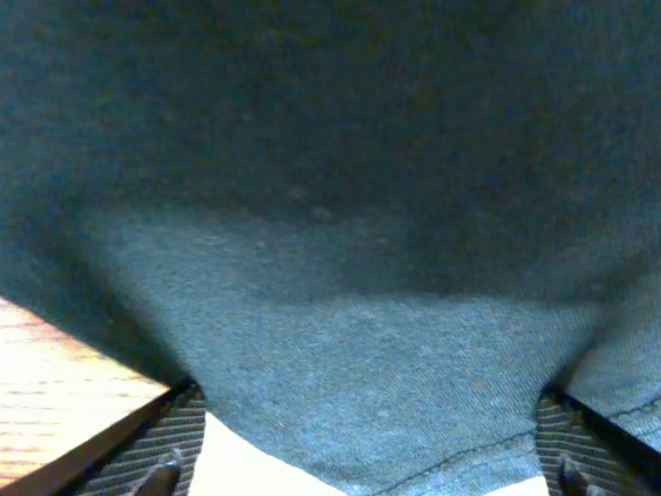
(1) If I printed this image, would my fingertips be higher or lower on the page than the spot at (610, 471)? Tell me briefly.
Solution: The fingertips are higher in the image.
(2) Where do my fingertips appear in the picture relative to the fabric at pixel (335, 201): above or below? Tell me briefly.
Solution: The fingertips appear below the fabric at pixel (335, 201) in the picture.
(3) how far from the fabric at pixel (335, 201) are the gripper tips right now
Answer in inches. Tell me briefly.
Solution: The Euclidean distance from the gripper fingertips to the fabric at pixel (335, 201) is 1.8 inches.
